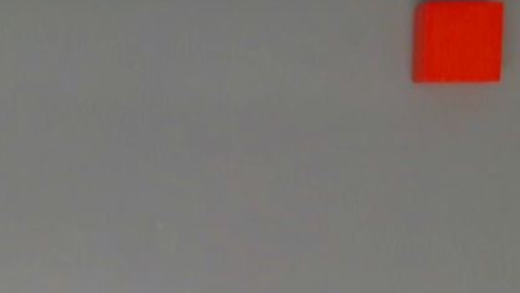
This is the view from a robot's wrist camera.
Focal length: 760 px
(1) Hey, how wide's the red block?
Solution: 1.9 in
(2) what's the real distance the red block located at (458, 41) to the pale grey tray located at (150, 185)
Solution: 7.5 in
(3) Checking: how far is the red block from my camera right now?
Solution: 16.8 in
